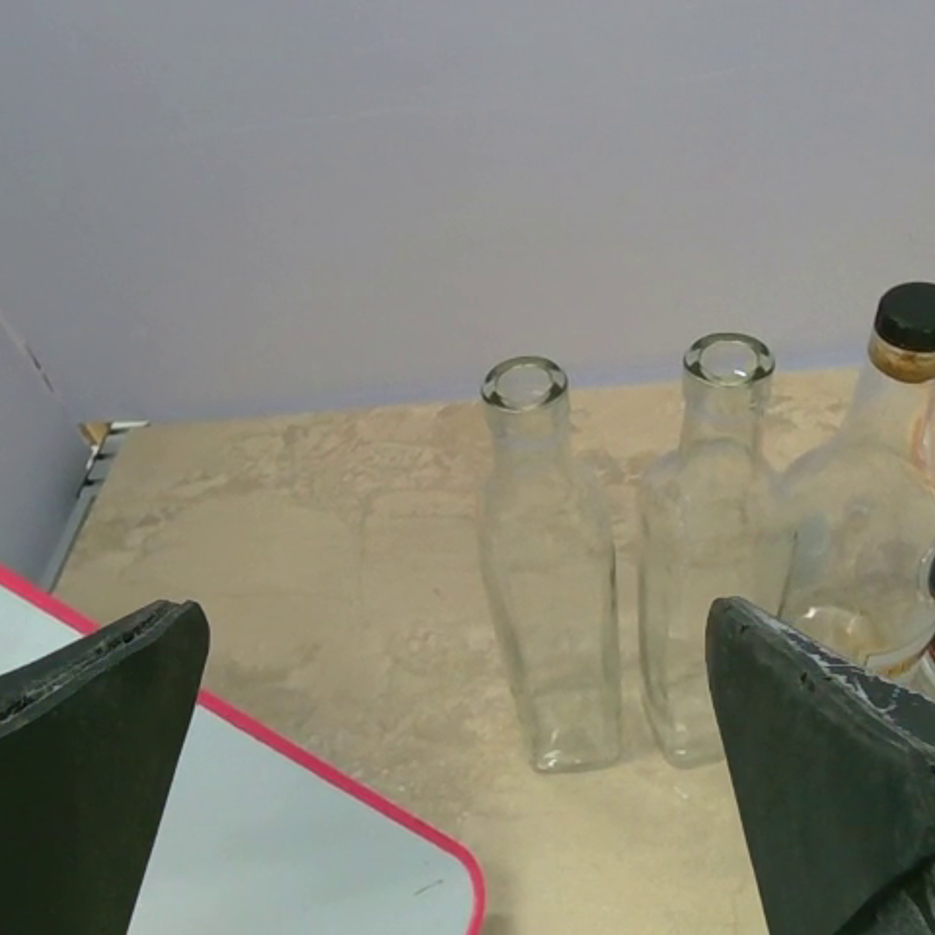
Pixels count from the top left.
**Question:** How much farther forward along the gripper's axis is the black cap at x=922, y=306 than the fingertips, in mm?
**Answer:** 157mm along the approach axis.

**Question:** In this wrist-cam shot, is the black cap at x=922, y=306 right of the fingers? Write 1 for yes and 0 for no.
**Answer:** 1

